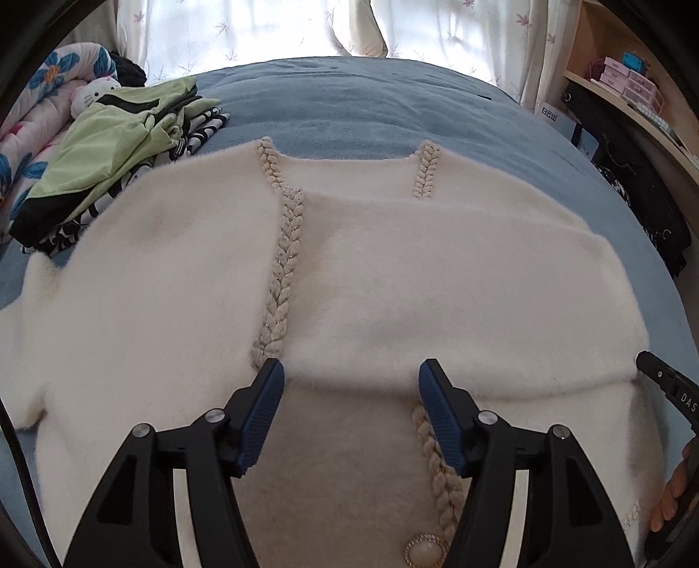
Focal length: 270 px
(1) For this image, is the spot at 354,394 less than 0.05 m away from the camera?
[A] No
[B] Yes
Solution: [A] No
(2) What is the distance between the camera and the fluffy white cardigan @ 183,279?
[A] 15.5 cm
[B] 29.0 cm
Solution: [A] 15.5 cm
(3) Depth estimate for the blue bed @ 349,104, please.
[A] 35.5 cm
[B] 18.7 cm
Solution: [A] 35.5 cm
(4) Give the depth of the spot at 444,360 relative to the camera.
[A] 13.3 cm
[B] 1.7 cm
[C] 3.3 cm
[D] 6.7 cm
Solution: [A] 13.3 cm
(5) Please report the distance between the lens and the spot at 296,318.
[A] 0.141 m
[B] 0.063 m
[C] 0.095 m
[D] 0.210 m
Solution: [A] 0.141 m
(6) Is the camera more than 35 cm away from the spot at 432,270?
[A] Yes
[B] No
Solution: [B] No
